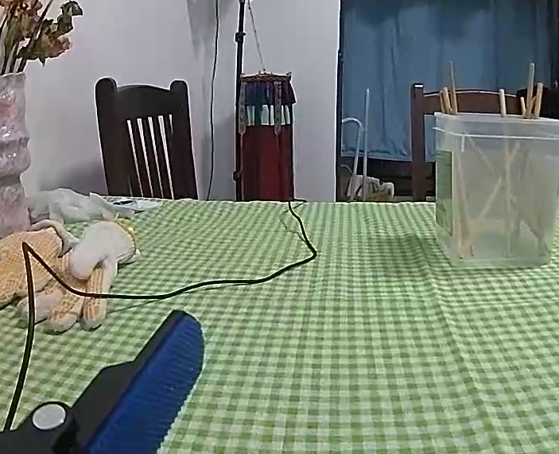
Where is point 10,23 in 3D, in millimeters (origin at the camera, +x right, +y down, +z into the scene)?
(-485, -321, 699)

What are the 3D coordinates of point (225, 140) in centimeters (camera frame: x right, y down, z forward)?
(-23.4, -35.7, 203.3)

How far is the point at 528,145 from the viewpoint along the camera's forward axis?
19.22 inches

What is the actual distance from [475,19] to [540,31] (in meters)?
0.473

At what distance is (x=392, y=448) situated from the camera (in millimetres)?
260

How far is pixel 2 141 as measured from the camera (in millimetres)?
622

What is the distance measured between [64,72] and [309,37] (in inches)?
50.45

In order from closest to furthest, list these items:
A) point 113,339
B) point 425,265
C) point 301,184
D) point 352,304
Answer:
point 113,339 < point 352,304 < point 425,265 < point 301,184

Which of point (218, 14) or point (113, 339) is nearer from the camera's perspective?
point (113, 339)

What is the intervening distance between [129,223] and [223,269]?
0.267m

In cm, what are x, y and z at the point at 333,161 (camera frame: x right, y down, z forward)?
(24.1, -29.6, 217.6)

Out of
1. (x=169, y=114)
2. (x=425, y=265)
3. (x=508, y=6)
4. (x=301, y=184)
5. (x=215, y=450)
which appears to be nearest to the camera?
(x=215, y=450)

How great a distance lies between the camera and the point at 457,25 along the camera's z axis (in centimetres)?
303.1

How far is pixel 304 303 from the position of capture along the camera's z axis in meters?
0.468

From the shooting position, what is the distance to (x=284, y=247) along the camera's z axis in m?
0.643

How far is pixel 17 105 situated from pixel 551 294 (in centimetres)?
74.9

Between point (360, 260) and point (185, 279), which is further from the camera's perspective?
point (360, 260)

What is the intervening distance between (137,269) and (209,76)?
5.071 ft

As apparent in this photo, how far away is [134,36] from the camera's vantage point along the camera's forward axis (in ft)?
4.484

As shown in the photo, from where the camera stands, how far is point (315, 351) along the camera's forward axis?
0.381 metres

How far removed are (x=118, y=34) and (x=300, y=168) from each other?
109.4 cm

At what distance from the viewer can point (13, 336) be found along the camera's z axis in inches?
15.43

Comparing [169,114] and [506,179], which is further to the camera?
[169,114]
